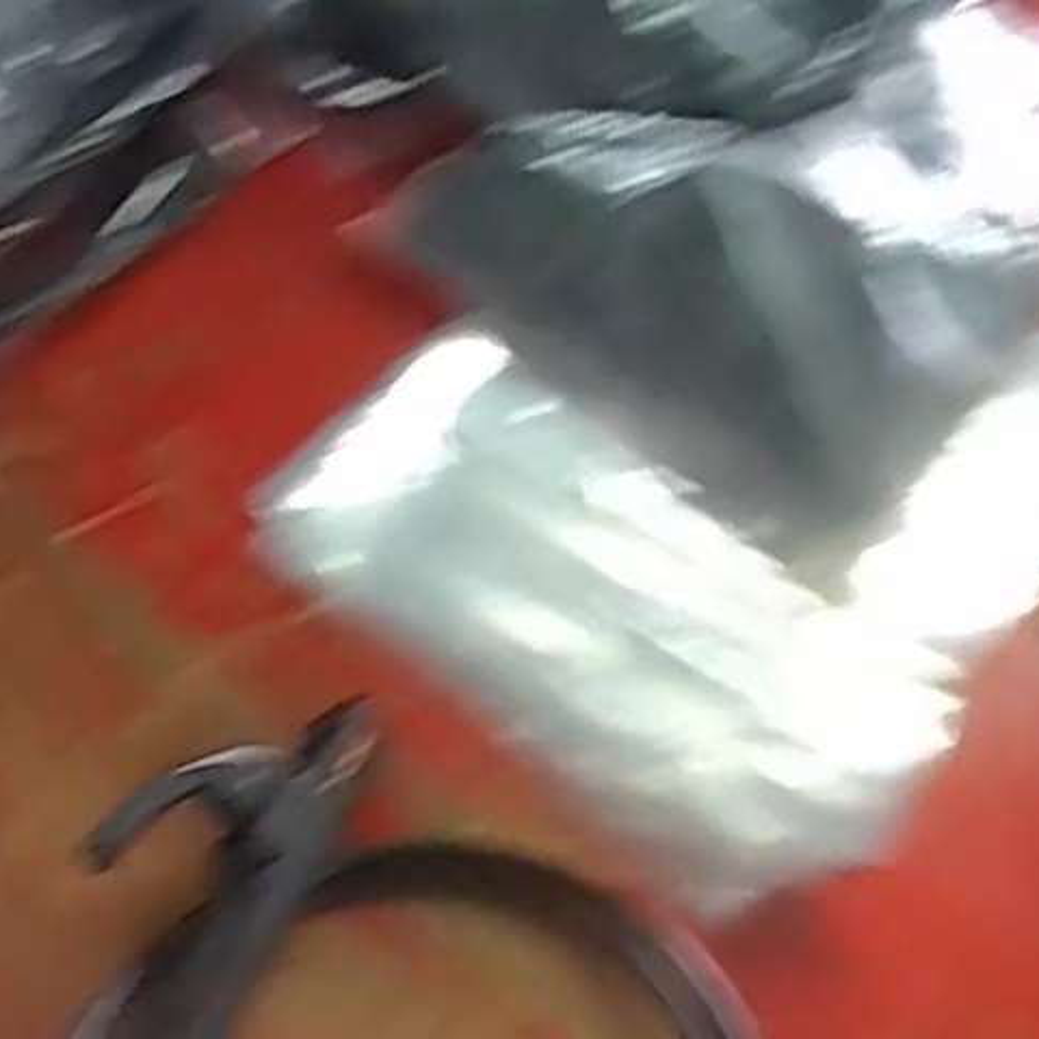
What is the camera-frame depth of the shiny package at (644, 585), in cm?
57.0
